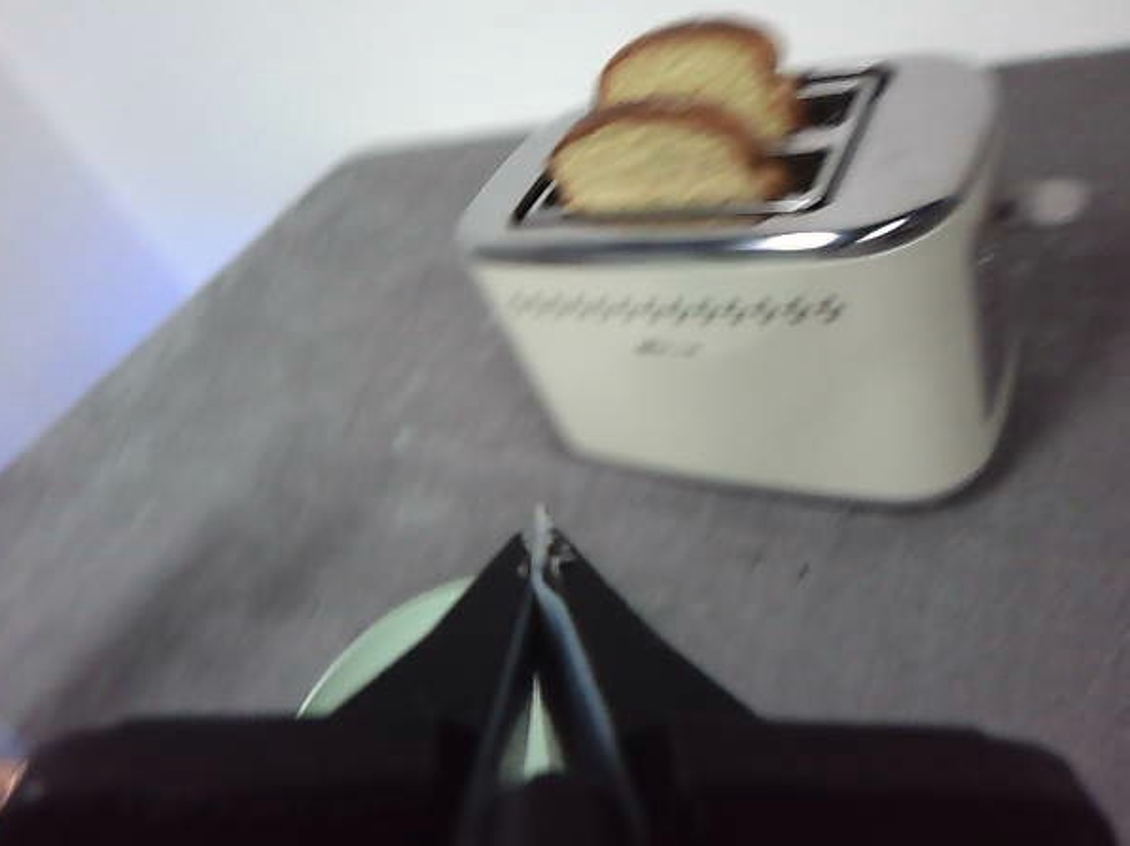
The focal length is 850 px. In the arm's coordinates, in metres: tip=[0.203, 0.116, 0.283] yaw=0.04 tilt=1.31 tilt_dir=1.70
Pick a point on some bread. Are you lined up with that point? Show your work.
Bread: pixel (635, 156)
Where the gripper would land if lowered vertically: below the image
Offset right in the image ≈ 0.027 m
Offset up in the image ≈ 0.274 m
Image right, in the arm's axes = (cos(yaw), sin(yaw)) = (cos(0.04), sin(0.04)) = (0.999, 0.040)
Image up, in the arm's axes = (-sin(yaw), cos(yaw)) = (-0.040, 0.999)
Move = offset right * image right + offset up * image up = 0.027 * (0.999, 0.040) + 0.274 * (-0.040, 0.999) = (0.016, 0.275) m
Goal = tip + move = (0.203, 0.116) + (0.016, 0.275) = (0.219, 0.391) m
Distance to move = sqrt(0.016^2 + 0.275^2) = 0.275 m
Lined up (within 0.02 m)? 0.275 >= 0.02, so no
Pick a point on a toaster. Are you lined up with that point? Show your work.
Toaster: pixel (803, 343)
Where the gripper would land if lowered vertically: below the image
Offset right in the image ≈ 0.076 m
Offset up in the image ≈ 0.214 m
Image right, in the arm's axes = (cos(yaw), sin(yaw)) = (cos(0.04), sin(0.04)) = (0.999, 0.040)
Image up, in the arm's axes = (-sin(yaw), cos(yaw)) = (-0.040, 0.999)
Move = offset right * image right + offset up * image up = 0.076 * (0.999, 0.040) + 0.214 * (-0.040, 0.999) = (0.067, 0.217) m
Goal = tip + move = (0.203, 0.116) + (0.067, 0.217) = (0.270, 0.333) m
Distance to move = sqrt(0.067^2 + 0.217^2) = 0.227 m
Lined up (within 0.02 m)? 0.227 >= 0.02, so no
